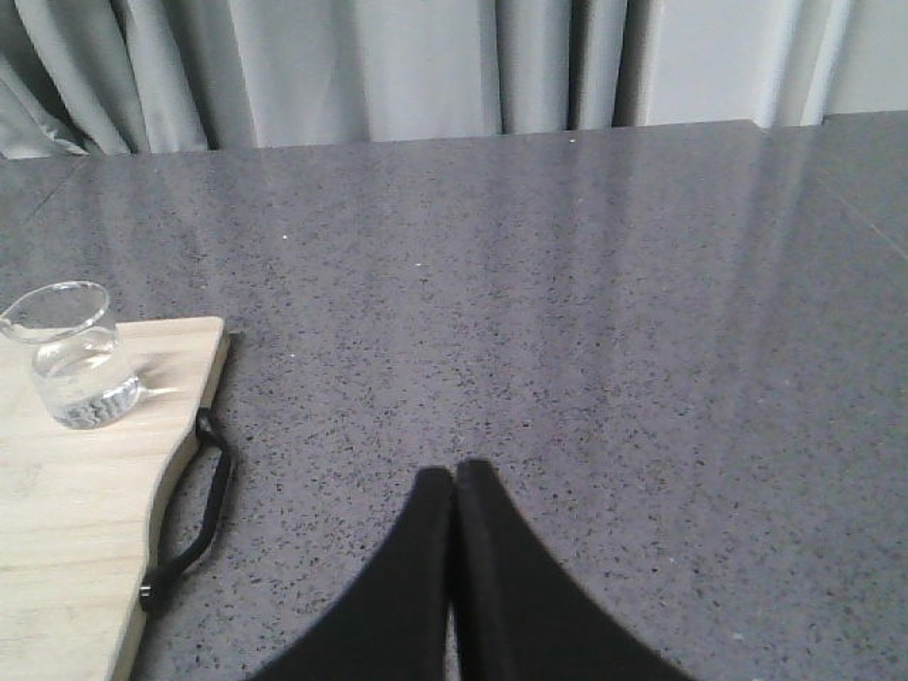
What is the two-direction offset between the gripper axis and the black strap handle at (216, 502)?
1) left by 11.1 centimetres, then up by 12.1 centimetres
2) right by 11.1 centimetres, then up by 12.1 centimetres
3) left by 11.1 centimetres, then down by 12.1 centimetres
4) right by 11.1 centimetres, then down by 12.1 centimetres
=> 3)
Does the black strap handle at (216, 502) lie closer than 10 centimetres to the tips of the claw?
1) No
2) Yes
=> 1)
